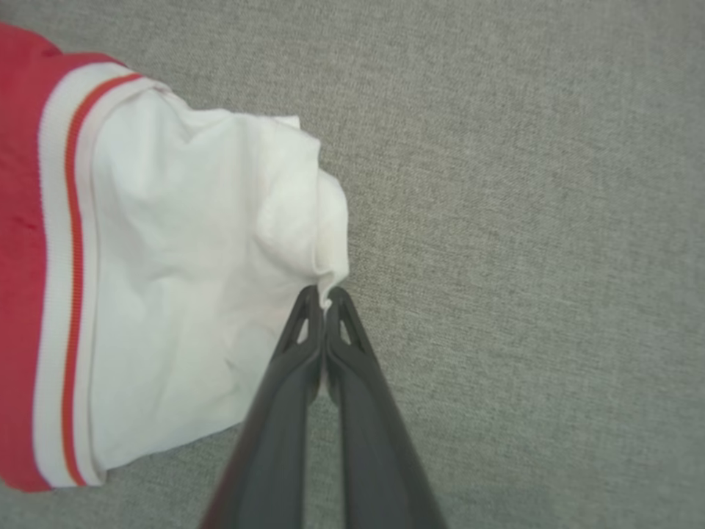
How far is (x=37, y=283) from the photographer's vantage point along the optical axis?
0.108 meters

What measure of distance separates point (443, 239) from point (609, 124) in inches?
3.37

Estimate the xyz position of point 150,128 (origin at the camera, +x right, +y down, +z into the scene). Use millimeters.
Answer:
(-62, -42, 104)

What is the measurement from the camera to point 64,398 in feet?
0.342

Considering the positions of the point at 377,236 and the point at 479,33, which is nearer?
the point at 377,236

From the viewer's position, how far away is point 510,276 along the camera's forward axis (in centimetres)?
13.5

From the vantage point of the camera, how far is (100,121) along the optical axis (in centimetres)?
10.4

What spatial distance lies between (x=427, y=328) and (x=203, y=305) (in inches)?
2.98

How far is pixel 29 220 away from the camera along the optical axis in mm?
109

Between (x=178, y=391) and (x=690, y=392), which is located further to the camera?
(x=690, y=392)

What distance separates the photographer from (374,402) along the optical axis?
6.7 centimetres

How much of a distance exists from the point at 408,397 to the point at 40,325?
0.410ft

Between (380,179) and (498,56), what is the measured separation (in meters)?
0.072

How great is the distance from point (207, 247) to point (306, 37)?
9.1cm

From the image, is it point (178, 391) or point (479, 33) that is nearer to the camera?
point (178, 391)

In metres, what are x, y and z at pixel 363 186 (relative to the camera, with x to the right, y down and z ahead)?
(0.004, -0.028, 0.131)

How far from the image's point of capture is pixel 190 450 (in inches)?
4.47

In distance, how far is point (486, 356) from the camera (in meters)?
0.130

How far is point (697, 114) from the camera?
0.530 feet

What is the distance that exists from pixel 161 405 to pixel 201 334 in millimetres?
26

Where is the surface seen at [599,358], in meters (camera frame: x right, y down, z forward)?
(0.088, 0.033, 0.138)
